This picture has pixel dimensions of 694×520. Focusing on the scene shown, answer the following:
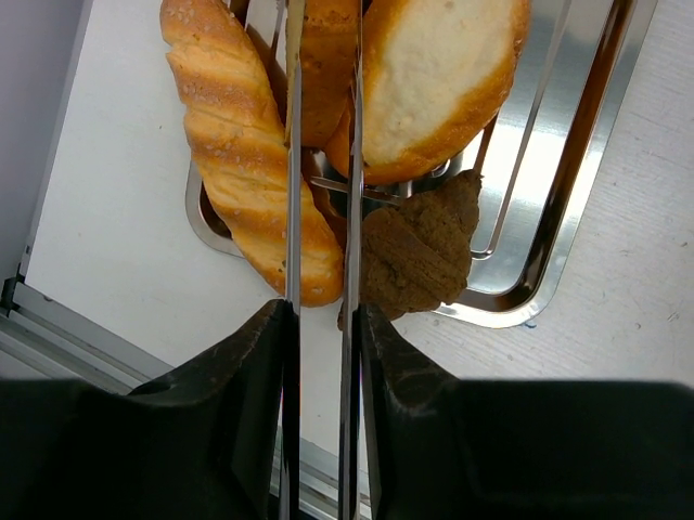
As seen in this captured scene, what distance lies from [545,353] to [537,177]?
116 mm

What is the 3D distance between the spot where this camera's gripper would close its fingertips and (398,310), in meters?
0.111

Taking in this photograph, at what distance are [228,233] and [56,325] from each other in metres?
0.205

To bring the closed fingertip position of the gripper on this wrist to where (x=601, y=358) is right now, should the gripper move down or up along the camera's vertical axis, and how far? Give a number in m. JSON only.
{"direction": "down", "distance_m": 0.044}

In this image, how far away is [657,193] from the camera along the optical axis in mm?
251

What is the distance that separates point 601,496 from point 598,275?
279 millimetres

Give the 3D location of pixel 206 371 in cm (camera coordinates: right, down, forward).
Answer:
(-2.7, 2.2, 8.6)

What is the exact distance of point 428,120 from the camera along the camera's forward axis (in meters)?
0.222

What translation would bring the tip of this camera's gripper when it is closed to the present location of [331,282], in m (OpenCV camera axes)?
(0.001, -0.005, 0.119)

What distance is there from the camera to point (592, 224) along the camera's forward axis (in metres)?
0.262

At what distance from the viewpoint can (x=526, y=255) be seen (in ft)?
0.894

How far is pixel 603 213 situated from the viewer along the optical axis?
0.851 feet

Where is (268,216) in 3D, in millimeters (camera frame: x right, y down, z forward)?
(-42, -29, 257)

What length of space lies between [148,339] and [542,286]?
30.2 centimetres

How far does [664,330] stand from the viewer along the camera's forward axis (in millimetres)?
263

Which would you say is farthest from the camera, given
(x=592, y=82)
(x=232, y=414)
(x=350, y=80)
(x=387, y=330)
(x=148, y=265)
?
(x=148, y=265)

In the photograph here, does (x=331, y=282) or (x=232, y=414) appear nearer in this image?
(x=232, y=414)

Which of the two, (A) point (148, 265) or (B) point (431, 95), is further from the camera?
(A) point (148, 265)

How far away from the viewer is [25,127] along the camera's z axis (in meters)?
0.344

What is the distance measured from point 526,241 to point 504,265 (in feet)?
0.068

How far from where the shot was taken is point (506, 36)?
0.690 feet

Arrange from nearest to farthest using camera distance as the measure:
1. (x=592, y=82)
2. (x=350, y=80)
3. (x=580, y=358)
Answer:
(x=350, y=80) → (x=592, y=82) → (x=580, y=358)

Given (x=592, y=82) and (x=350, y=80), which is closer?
(x=350, y=80)

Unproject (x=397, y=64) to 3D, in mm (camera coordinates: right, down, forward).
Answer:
(29, -100, 212)

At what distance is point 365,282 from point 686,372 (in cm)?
21.1

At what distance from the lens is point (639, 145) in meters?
0.249

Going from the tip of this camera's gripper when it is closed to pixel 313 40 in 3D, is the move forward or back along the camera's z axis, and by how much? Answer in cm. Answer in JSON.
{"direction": "forward", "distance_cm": 2.8}
